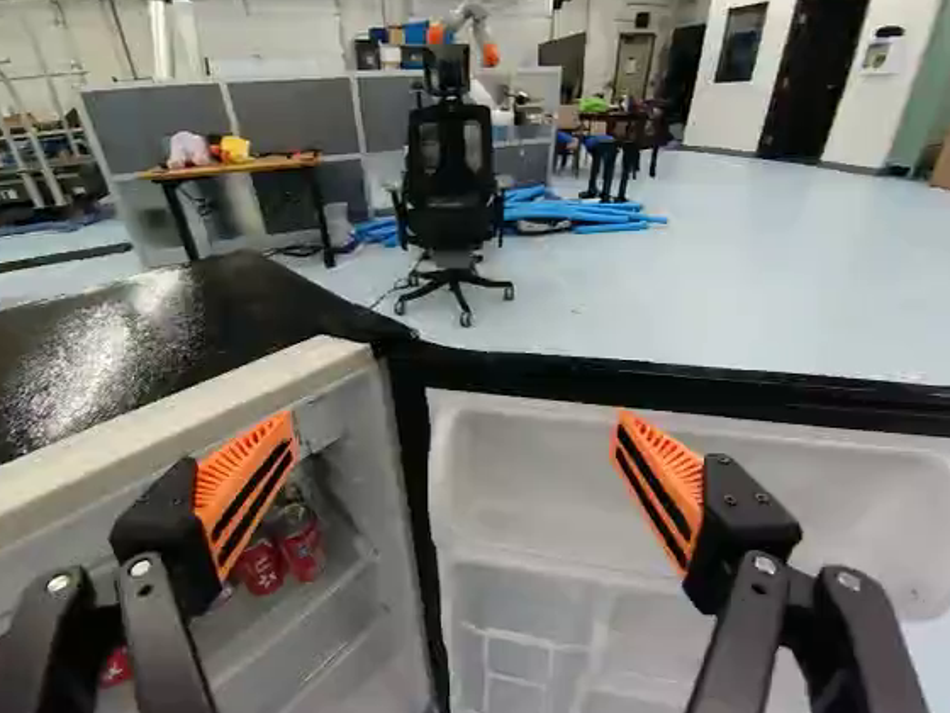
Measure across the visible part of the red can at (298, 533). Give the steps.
Real size ≈ 11.5 cm
Opposite edges: (293, 503), (308, 581)
Size in pixels = √((308 - 293)² + (581 - 503)²) = 79 px
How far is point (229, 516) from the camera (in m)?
0.132
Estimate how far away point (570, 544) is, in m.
0.347
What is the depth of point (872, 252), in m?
2.646
